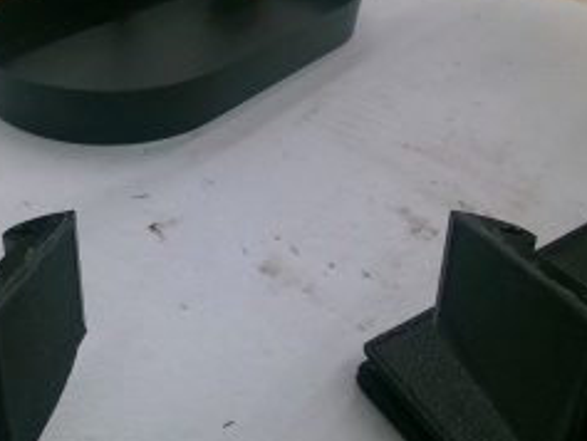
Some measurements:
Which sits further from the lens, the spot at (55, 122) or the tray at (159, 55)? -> the tray at (159, 55)
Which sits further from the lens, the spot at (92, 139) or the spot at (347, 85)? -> the spot at (347, 85)
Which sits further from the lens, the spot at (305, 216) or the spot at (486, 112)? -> the spot at (486, 112)
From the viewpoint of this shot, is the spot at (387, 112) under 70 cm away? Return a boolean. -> true
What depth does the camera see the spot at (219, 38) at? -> approximately 37.1 cm
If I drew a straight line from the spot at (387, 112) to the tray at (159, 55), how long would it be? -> approximately 14.6 cm
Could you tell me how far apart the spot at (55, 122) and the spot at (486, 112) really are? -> approximately 24.8 cm
